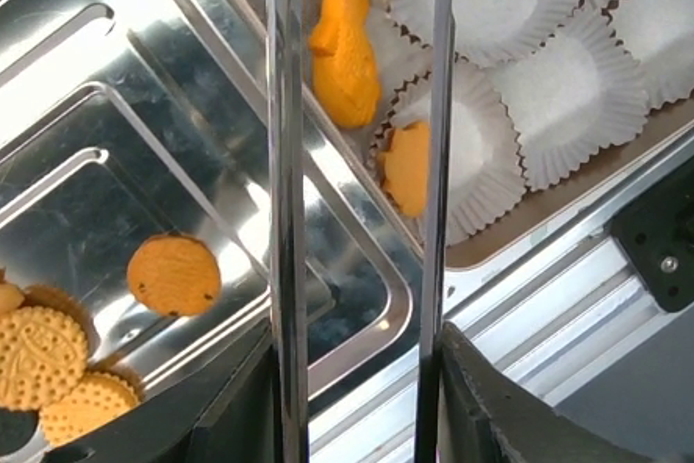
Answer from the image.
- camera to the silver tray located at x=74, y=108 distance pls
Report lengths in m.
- around 0.267 m
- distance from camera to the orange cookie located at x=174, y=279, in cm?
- around 29.1 cm
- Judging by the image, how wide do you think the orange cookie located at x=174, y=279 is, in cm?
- around 4.3 cm
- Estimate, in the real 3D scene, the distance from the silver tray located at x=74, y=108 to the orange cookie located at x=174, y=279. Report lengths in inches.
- around 3.5 in
